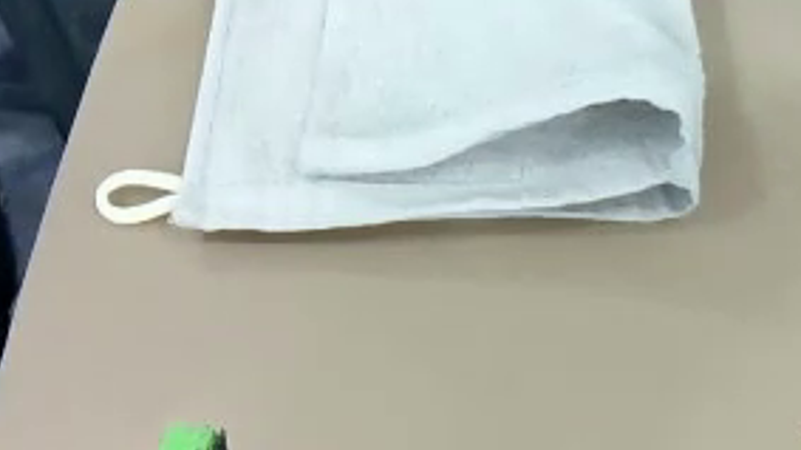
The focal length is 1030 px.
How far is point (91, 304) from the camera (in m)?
0.357
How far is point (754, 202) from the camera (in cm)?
39.1
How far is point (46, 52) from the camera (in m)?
1.297
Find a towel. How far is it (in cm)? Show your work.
Pixel: (442, 46)
Endpoints: (209, 61), (698, 46)
Size in the image = √((698 - 209)² + (61 - 46)²) = 489 px
Physical size ≈ 20.7 cm
Depth = focal length · physical size / size in the image = 1030 · 20.7 / 489 = 43.6 cm
